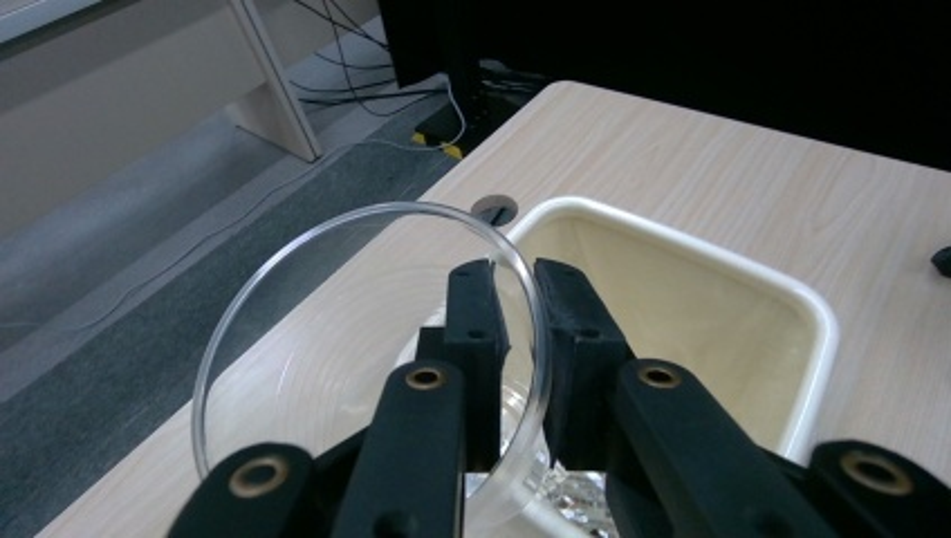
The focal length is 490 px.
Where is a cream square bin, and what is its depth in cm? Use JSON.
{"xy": [712, 312], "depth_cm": 26.5}
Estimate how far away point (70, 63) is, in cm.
114.6
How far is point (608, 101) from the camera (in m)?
0.590
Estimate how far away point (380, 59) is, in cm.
213.8
